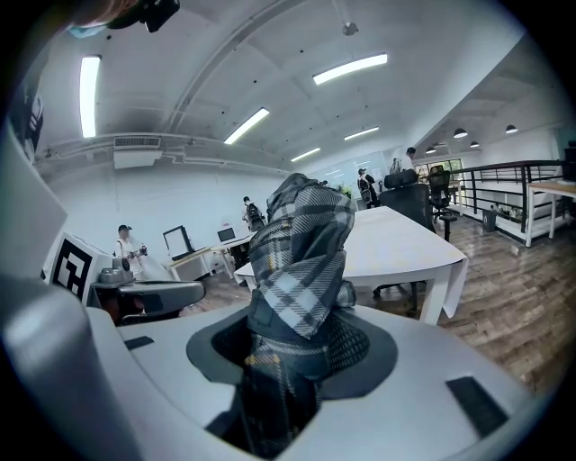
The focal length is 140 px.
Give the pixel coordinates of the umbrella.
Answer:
[301, 252]

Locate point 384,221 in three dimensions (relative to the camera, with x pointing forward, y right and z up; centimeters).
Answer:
(72.8, 57.6, 6.9)

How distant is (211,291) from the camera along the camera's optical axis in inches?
92.98

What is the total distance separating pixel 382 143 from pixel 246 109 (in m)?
5.701

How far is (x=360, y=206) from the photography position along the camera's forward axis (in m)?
5.294

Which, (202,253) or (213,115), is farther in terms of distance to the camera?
(213,115)

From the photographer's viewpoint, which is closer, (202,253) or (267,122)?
(202,253)

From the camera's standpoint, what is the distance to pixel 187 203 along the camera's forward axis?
314.6cm

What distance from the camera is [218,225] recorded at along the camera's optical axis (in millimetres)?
3867

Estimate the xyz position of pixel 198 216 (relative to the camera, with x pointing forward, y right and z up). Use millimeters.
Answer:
(3373, -2572, 471)

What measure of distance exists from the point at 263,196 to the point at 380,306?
18.415 feet

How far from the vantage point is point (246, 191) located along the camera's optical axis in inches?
196.06

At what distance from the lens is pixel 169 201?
273.0 cm

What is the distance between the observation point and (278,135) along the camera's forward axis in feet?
15.987

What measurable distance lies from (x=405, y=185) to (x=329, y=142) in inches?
241.42

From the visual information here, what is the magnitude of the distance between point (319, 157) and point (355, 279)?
727.4 centimetres

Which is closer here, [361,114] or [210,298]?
[210,298]

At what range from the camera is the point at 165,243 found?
97.50 inches
